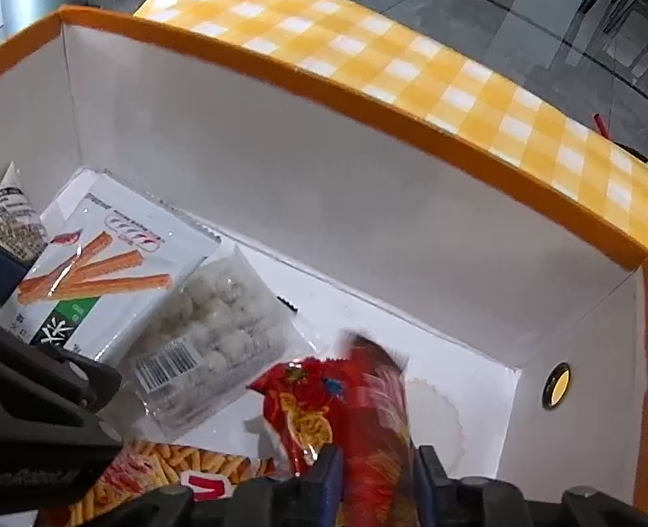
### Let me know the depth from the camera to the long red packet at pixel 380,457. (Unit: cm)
13.0 cm from the camera.

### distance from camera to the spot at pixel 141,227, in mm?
181 mm, roughly.

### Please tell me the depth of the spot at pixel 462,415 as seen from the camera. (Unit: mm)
The camera is 233 mm from the spot at pixel 462,415.

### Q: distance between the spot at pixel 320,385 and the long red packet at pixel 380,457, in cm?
Looks like 3.2 cm.

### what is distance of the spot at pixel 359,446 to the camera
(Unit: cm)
The depth is 13.3 cm.

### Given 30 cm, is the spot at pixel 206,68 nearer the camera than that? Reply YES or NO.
YES

